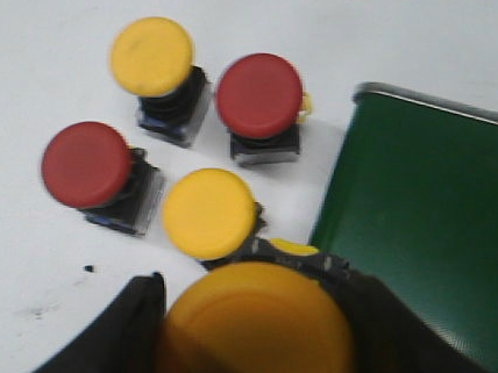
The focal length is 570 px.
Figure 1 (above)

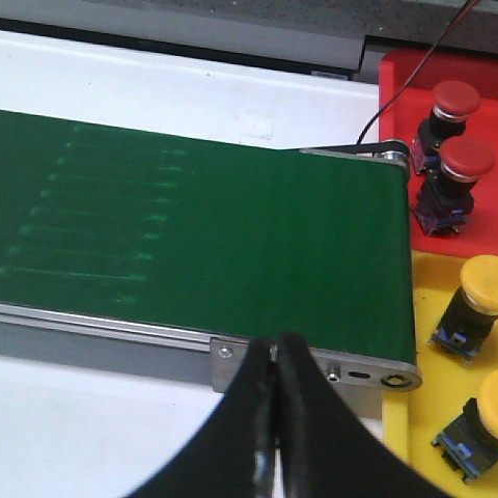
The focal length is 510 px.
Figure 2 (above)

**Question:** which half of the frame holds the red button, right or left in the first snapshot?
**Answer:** left

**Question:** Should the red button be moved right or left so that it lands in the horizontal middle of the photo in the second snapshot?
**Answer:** left

